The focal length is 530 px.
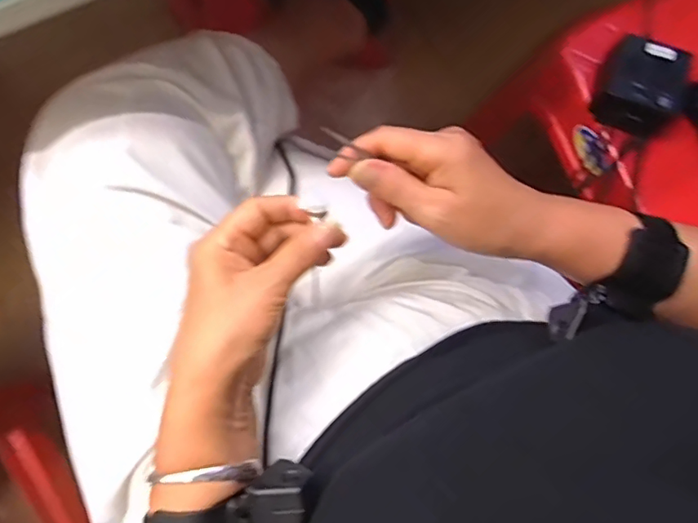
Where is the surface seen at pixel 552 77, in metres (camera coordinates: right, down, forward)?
(0.232, -0.212, 0.627)

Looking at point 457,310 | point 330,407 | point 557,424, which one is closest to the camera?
point 557,424

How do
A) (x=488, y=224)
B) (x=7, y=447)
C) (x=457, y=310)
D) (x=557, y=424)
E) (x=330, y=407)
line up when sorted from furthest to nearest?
(x=7, y=447)
(x=457, y=310)
(x=330, y=407)
(x=488, y=224)
(x=557, y=424)

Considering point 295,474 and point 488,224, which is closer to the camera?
point 295,474

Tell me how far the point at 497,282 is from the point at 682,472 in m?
0.208

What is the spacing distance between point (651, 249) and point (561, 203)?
57mm

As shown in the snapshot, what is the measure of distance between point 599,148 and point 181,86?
44.1 cm

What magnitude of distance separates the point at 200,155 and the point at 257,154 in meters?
0.063

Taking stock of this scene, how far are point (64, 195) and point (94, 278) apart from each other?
0.216 ft

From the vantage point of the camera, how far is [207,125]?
42.8 cm

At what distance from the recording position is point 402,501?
247 mm

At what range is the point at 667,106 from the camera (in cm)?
53.5

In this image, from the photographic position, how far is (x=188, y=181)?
398 millimetres

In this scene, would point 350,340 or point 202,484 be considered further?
point 350,340

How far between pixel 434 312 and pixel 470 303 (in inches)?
1.21

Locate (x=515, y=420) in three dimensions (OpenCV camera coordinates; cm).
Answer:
(8.0, 7.8, 26.6)

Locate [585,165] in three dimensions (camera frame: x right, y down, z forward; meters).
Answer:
(0.265, -0.109, 0.618)

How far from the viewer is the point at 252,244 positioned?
31.9 centimetres

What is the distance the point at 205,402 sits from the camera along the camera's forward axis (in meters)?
0.278

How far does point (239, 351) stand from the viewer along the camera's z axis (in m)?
0.286

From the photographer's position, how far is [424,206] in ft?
1.054

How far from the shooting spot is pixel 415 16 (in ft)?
3.951
